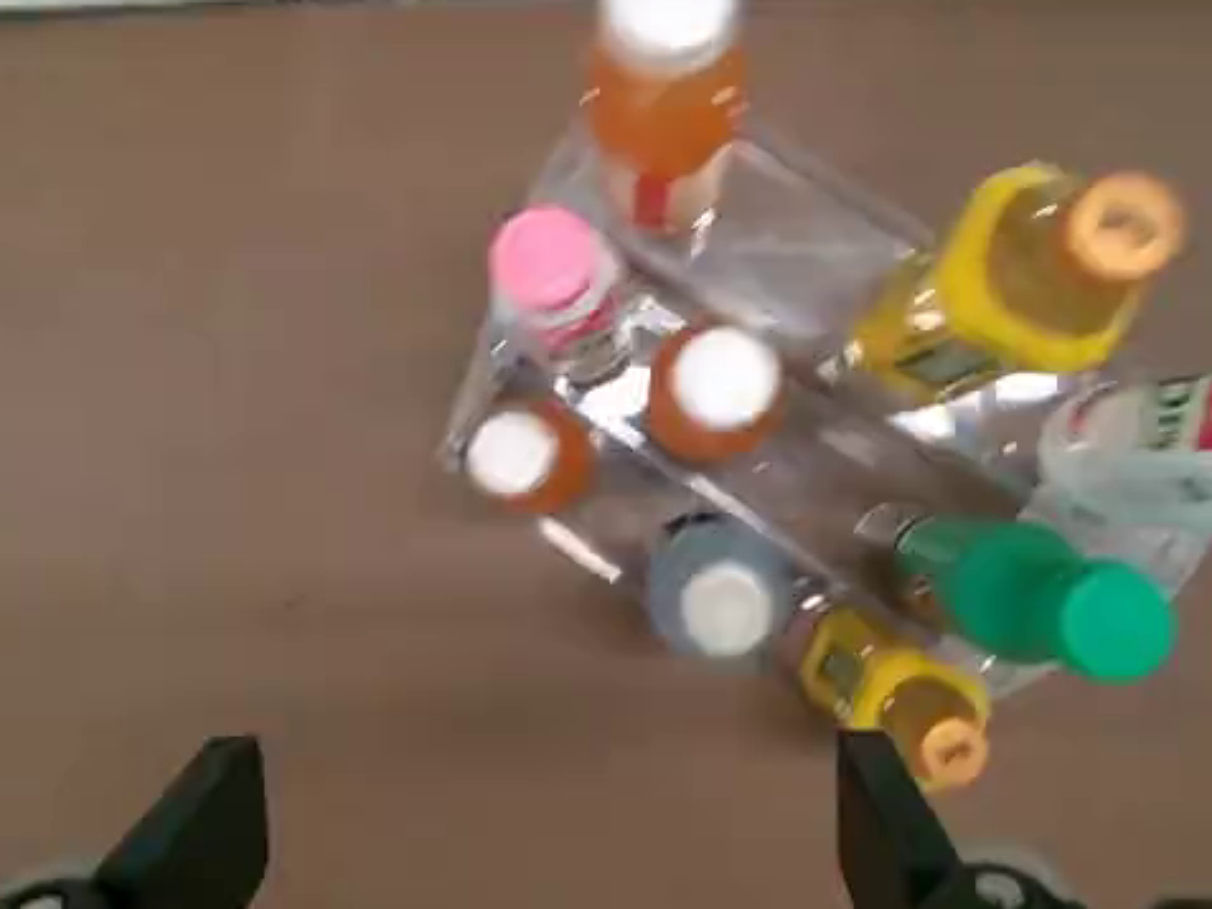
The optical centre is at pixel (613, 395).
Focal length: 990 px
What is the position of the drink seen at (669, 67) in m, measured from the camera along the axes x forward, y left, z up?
(0.303, -0.017, 0.101)
